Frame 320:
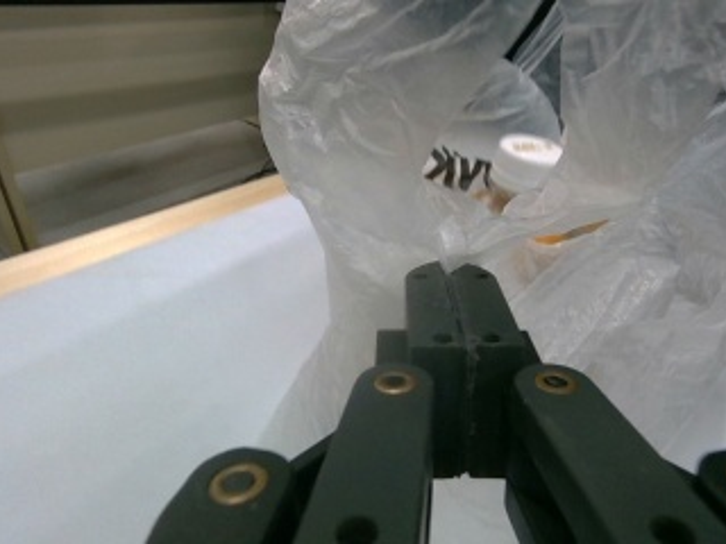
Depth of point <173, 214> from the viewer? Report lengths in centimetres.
approximately 47.2 centimetres

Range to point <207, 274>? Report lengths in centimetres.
approximately 38.0 centimetres

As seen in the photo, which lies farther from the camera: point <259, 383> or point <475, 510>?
point <259, 383>

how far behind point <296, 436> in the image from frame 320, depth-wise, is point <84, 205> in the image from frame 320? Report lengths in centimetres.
approximately 141.7 centimetres

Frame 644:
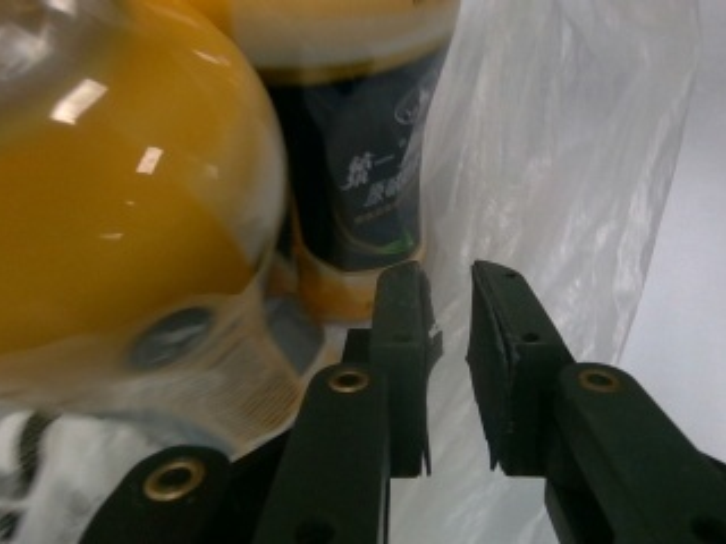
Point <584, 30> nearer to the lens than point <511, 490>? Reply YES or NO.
NO

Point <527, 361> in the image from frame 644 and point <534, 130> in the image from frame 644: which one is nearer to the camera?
point <527, 361> in the image from frame 644

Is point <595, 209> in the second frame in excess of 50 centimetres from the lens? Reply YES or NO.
NO

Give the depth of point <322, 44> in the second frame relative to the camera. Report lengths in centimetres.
approximately 8.4 centimetres

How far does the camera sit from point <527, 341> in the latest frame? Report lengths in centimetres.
approximately 7.7 centimetres

